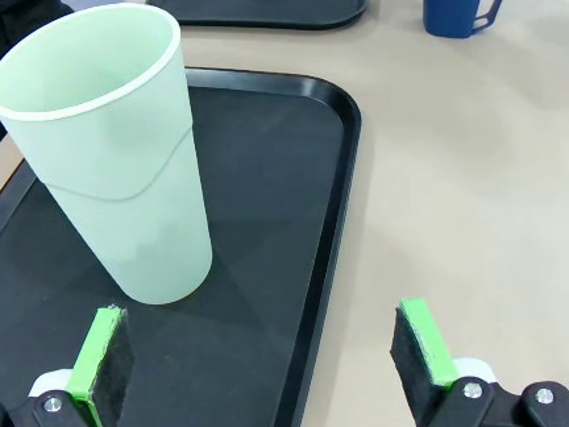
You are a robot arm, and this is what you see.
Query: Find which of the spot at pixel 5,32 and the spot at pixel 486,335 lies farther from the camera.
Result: The spot at pixel 5,32
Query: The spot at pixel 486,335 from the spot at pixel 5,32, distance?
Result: 541 mm
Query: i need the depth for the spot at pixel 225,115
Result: 394 mm
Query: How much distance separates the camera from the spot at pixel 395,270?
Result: 297 mm
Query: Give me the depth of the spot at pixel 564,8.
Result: 519 mm
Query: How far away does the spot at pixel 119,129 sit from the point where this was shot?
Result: 167 mm
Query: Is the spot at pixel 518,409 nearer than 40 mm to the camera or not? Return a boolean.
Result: False
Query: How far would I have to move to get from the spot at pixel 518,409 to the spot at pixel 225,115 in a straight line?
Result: 344 mm
